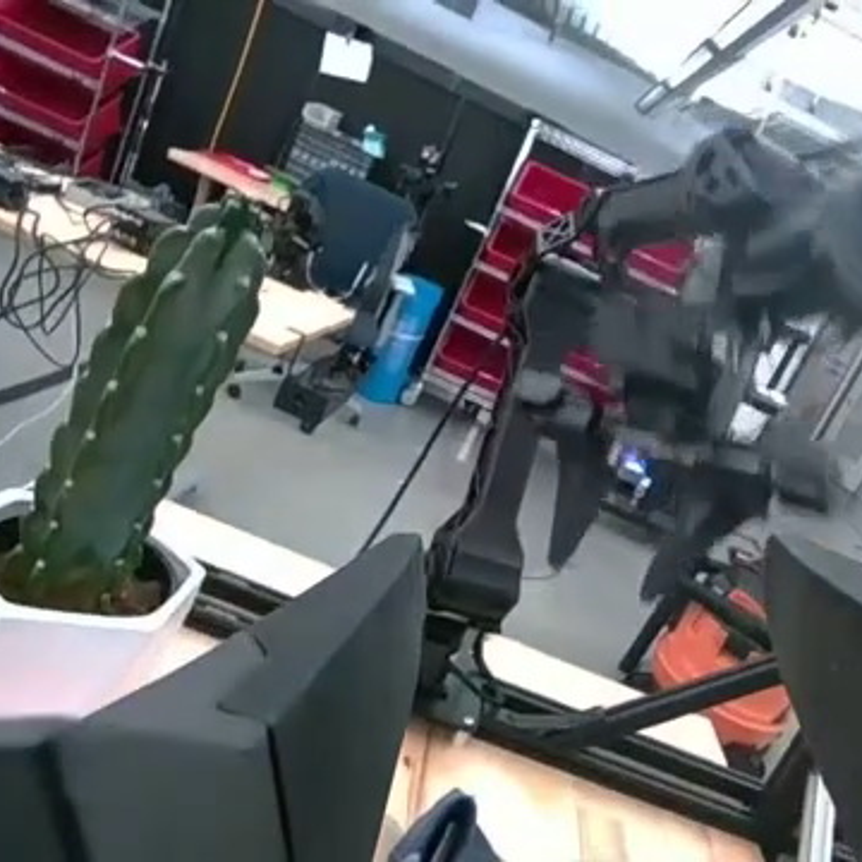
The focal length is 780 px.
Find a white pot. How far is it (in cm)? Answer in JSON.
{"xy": [20, 659], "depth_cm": 39.6}
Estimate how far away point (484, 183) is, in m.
4.638
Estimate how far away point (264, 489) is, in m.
2.914
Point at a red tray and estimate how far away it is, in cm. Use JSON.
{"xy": [61, 39], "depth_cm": 416.5}
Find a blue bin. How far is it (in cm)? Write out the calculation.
Pixel: (408, 338)
Edge pixels: (377, 401), (429, 280)
Size in pixels = √((429 − 377)² + (401 − 280)²) = 132 px
Physical size ≈ 73.4 cm
Distance = focal length × physical size / size in pixels = 780 × 73.4 / 132 = 433.7 cm
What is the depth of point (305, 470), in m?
3.215
